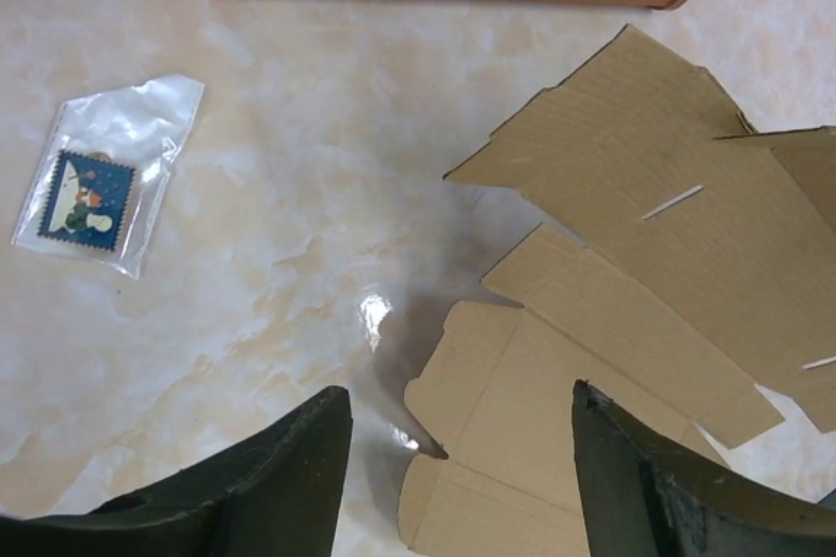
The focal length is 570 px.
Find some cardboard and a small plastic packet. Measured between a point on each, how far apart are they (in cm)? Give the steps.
Cardboard: pixel (724, 275), depth ≈ 28.9 cm
Small plastic packet: pixel (117, 143), depth ≈ 24.8 cm
Difference across the image ≈ 29.2 cm
Depth difference = 28.9 - 24.8 = 4.1 cm
Straight-line distance = √(difference across the image² + depth difference²) = √(29.2² + 4.1²) = 29.5 cm
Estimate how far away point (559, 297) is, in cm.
31.0
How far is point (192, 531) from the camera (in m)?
0.064
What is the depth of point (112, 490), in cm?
24.4
